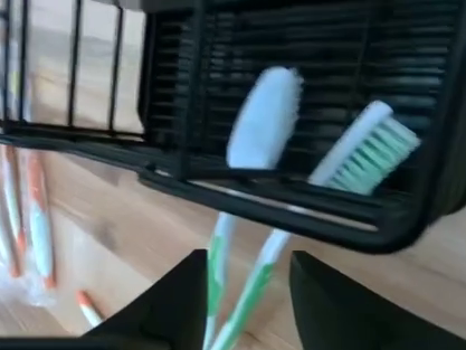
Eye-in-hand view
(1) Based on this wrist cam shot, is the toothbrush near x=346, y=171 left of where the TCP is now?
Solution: no
